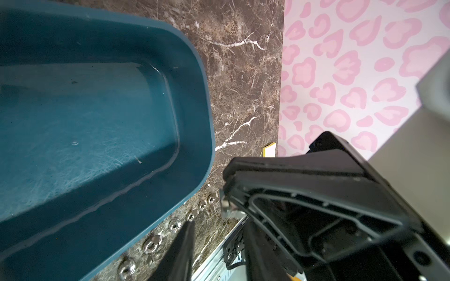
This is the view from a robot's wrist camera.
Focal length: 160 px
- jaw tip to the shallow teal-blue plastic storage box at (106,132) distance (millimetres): 150
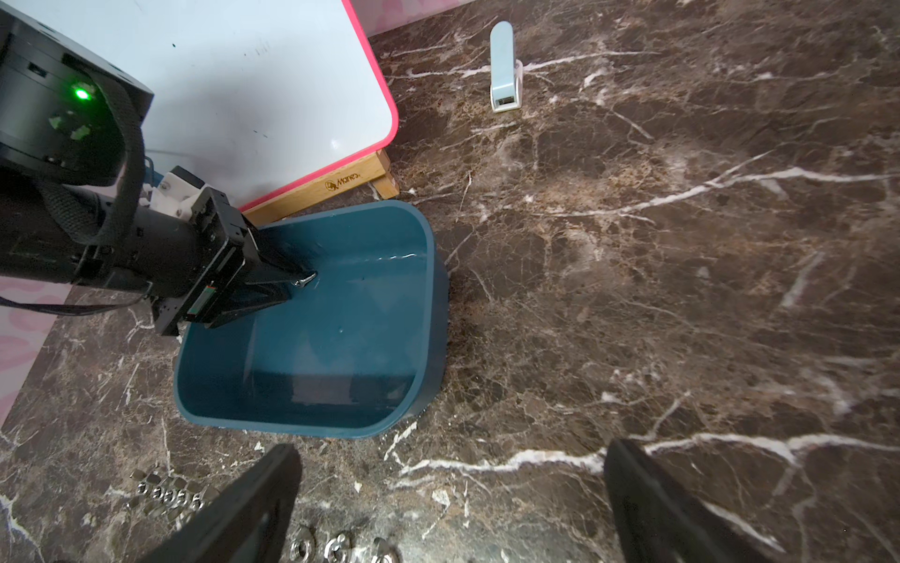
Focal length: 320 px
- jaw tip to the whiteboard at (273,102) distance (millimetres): 311
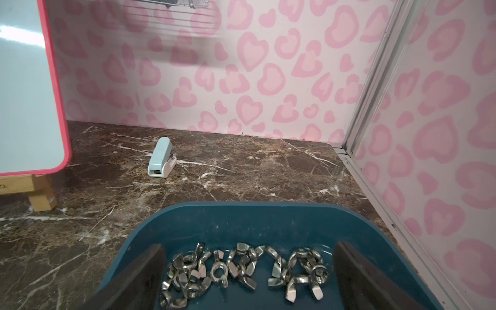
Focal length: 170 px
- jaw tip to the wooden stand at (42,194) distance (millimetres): 310
